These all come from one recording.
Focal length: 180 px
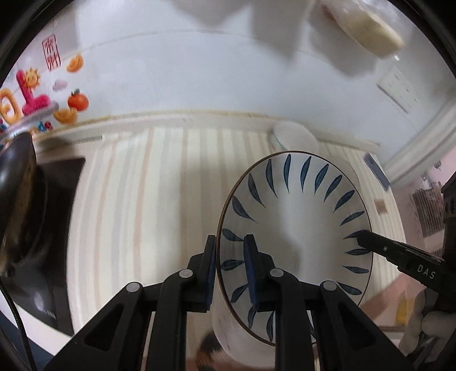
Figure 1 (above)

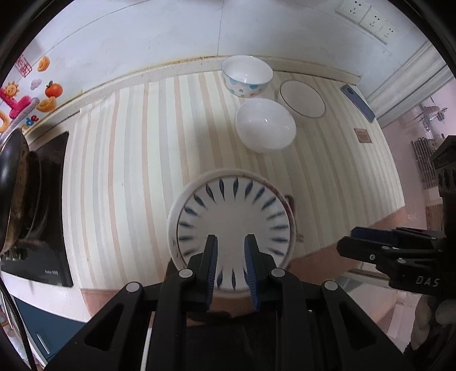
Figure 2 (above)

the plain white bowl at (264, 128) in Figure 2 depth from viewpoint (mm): 355
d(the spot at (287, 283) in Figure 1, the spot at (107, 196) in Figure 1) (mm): 344
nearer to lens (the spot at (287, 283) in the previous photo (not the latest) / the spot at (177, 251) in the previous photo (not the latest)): spot at (287, 283) in the previous photo (not the latest)
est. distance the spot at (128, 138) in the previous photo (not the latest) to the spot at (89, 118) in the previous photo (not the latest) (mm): 125
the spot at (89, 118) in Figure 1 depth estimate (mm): 293
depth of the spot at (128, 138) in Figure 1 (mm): 348
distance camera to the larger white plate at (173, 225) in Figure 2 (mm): 254
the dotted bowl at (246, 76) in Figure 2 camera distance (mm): 358
